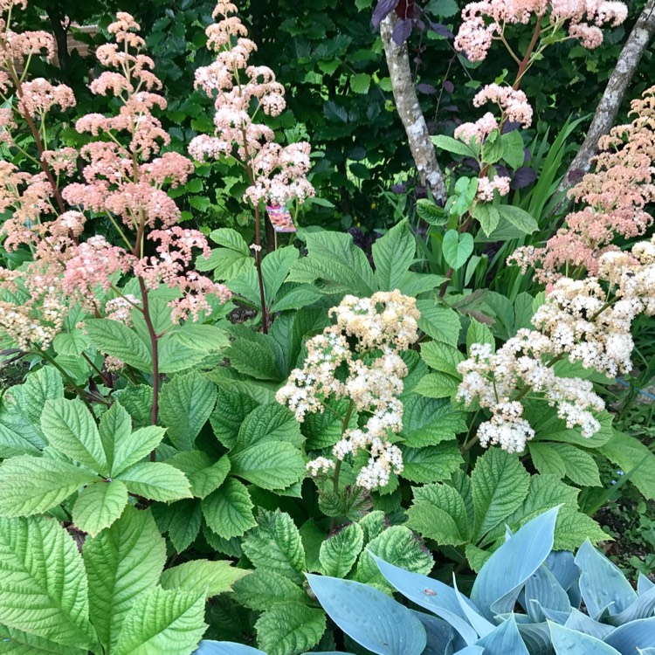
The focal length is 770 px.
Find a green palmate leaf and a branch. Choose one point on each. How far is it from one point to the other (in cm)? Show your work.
Green palmate leaf: pixel (497, 488), depth ≈ 140.0 cm
Branch: pixel (411, 110), depth ≈ 204.0 cm
Difference across the image ≈ 86.7 cm
Depth difference = 204.0 - 140.0 = 64.0 cm
Straight-line distance = √(difference across the image² + depth difference²) = √(86.7² + 64.0²) = 107.8 cm
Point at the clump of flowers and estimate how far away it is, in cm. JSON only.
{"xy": [360, 381], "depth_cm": 111.5}
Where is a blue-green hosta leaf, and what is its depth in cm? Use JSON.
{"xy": [513, 565], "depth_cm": 112.8}
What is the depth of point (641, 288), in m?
1.174
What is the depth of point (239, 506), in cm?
131.2
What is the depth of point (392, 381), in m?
1.136
